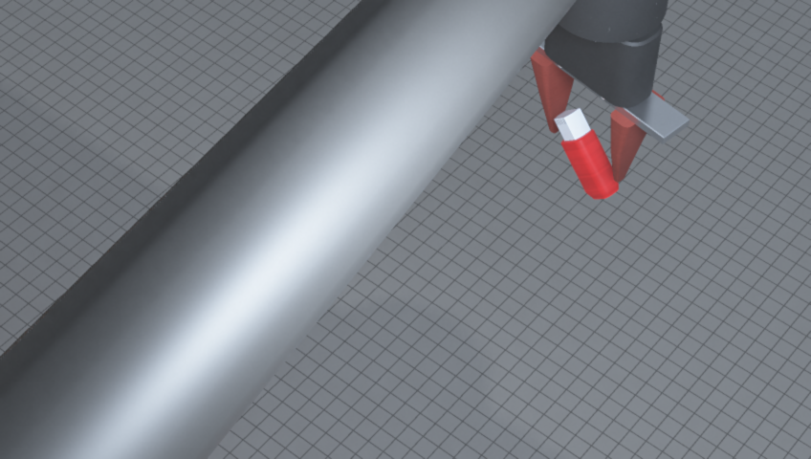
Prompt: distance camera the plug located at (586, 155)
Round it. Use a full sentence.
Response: Along the camera's viewing axis, the plug located at (586, 155) is 97 cm out.

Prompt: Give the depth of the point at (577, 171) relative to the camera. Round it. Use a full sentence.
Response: Looking through the camera, the point at (577, 171) is about 99 cm away.

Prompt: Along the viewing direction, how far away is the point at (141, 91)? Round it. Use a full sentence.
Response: The z-distance from the camera to the point at (141, 91) is 222 cm.

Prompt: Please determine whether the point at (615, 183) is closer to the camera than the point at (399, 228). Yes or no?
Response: yes

